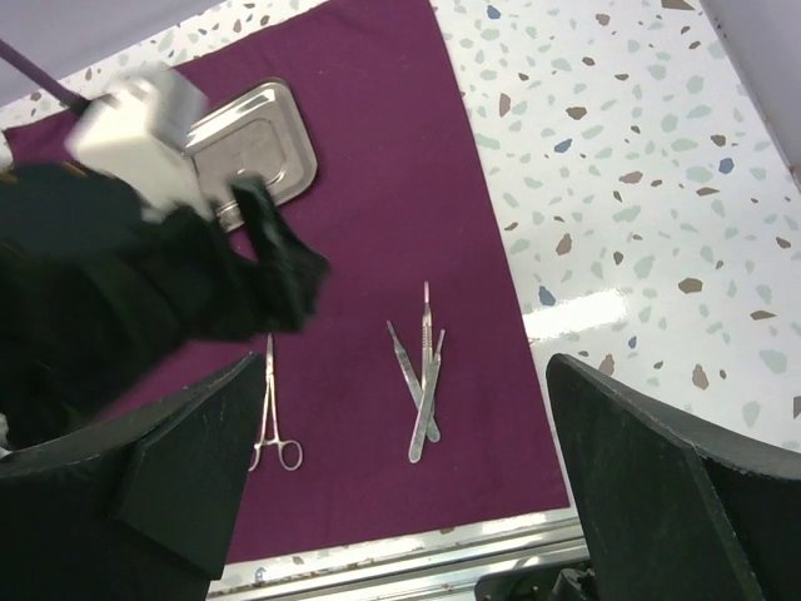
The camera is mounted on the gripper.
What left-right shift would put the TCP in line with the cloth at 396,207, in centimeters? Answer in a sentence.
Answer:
To line the gripper up with the cloth at 396,207, it needs to move 1.4 centimeters left.
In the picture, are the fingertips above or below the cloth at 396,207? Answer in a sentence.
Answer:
In the picture, the fingertips are below the cloth at 396,207.
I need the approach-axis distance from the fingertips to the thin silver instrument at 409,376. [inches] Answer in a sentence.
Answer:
In the gripper's forward direction, the gap from the tips to the thin silver instrument at 409,376 measures 6.7 inches.
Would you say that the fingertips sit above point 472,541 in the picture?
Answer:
Yes.
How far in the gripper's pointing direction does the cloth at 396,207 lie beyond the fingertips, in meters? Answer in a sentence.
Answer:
To be level with the cloth at 396,207, the gripper must still advance 0.329 meters.
